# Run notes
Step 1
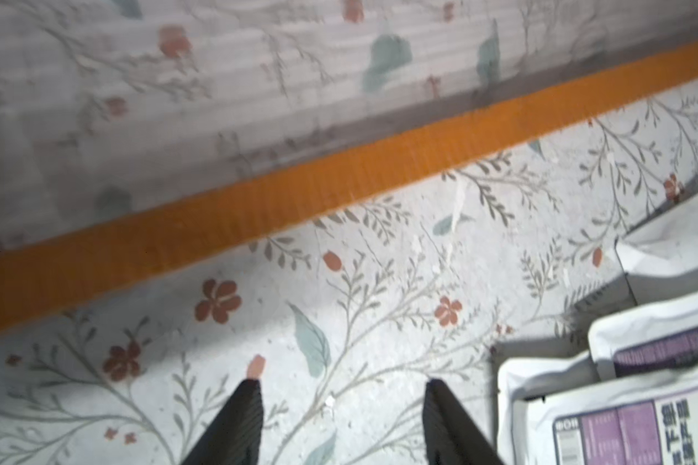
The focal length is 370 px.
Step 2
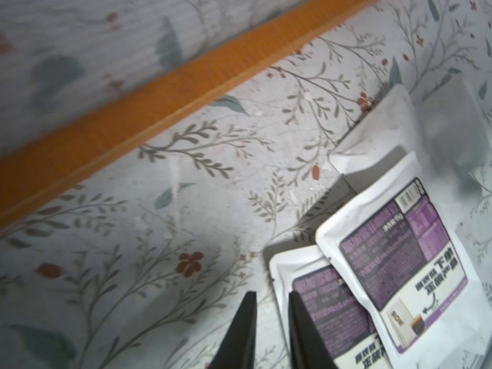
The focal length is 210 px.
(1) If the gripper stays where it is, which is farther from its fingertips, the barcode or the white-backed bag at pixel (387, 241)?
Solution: barcode
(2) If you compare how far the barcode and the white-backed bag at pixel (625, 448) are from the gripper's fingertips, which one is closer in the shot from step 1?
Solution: barcode
